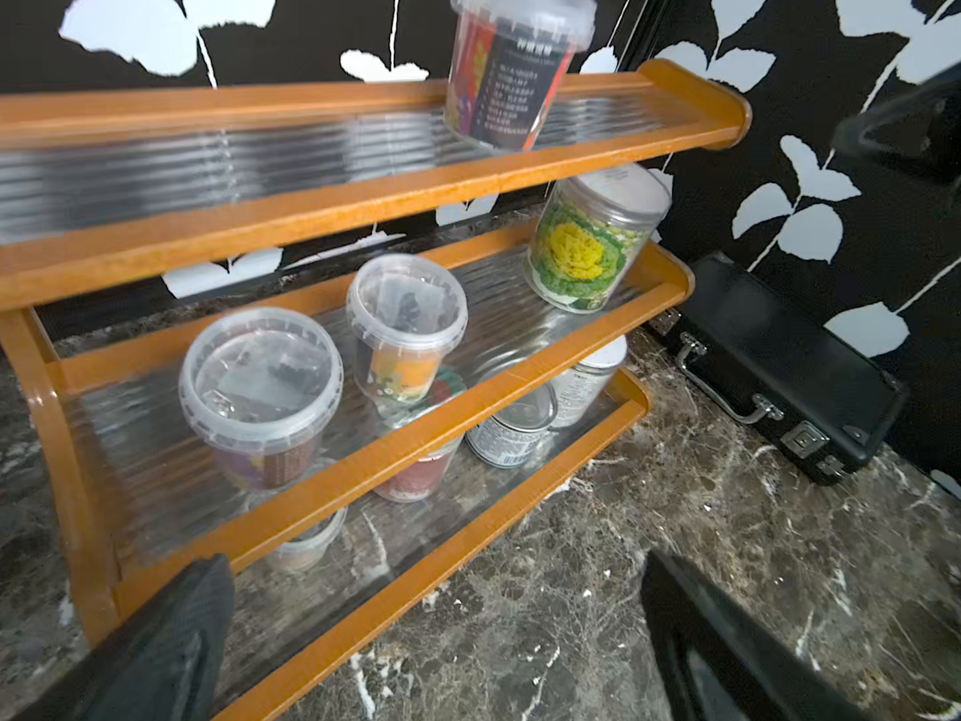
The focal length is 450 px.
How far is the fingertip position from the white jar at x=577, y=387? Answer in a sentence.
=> The straight-line distance between the gripper tips and the white jar at x=577, y=387 is 353 mm.
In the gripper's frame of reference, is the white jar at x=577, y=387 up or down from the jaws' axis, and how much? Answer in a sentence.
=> The TCP, moving up or down in the gripper's own frame to center on the white jar at x=577, y=387, needs to go 155 mm down.
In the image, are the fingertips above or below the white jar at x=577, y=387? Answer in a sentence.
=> In the image, the fingertips are below the white jar at x=577, y=387.
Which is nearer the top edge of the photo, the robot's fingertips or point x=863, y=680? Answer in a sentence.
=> The robot's fingertips are nearer the top of the photo than point x=863, y=680.
